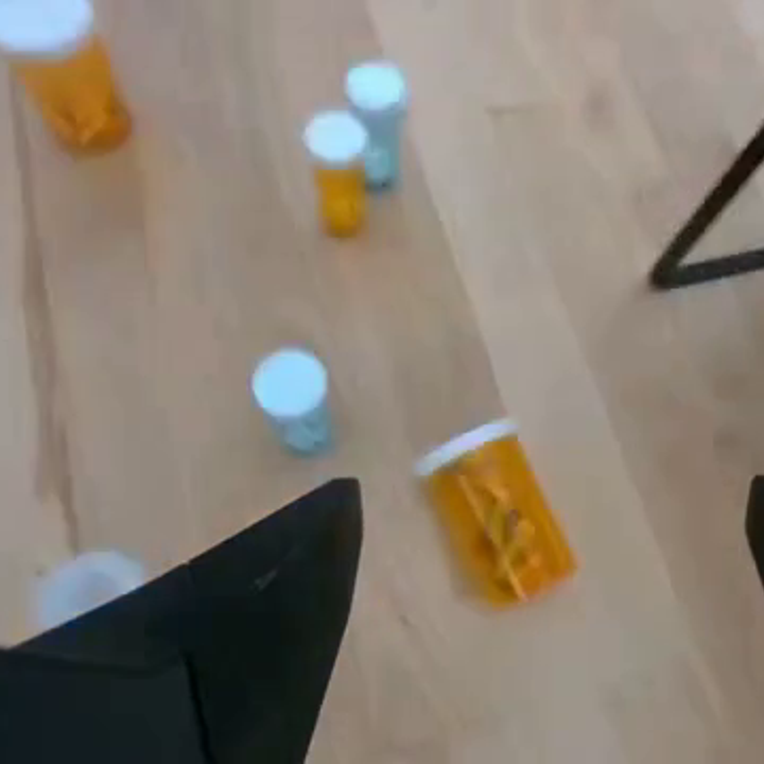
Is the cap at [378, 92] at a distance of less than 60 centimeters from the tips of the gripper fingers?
yes

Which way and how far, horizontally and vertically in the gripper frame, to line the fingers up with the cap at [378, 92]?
left by 5.9 centimeters / up by 7.1 centimeters

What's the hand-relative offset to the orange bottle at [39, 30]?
left by 19.6 centimeters / up by 9.4 centimeters / forward by 21.8 centimeters

